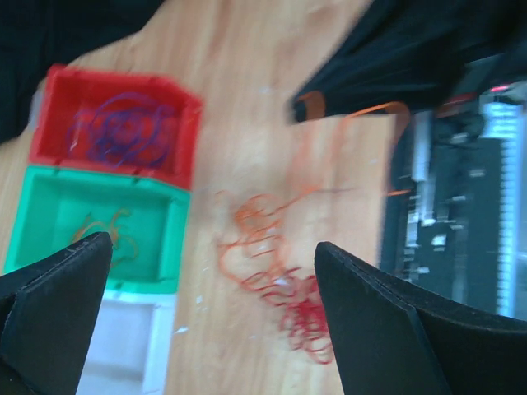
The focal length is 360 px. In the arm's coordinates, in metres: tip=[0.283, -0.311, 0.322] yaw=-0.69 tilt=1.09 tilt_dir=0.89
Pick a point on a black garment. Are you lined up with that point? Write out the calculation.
Black garment: pixel (6, 37)
Going straight down, the gripper lands at: (219, 269)
Offset right in the image ≈ -0.257 m
Offset up in the image ≈ 0.263 m
Image right, in the arm's axes = (cos(yaw), sin(yaw)) = (cos(-0.69), sin(-0.69)) = (0.771, -0.637)
Image up, in the arm's axes = (-sin(yaw), cos(yaw)) = (0.637, 0.771)
Move = offset right * image right + offset up * image up = -0.257 * (0.771, -0.637) + 0.263 * (0.637, 0.771) = (-0.031, 0.366) m
New position = tip + move = (0.283, -0.311) + (-0.031, 0.366) = (0.252, 0.055) m
Distance to move = sqrt((-0.031)^2 + 0.366^2) = 0.367 m
Lined up (within 0.02 m)? 0.367 >= 0.02, so no
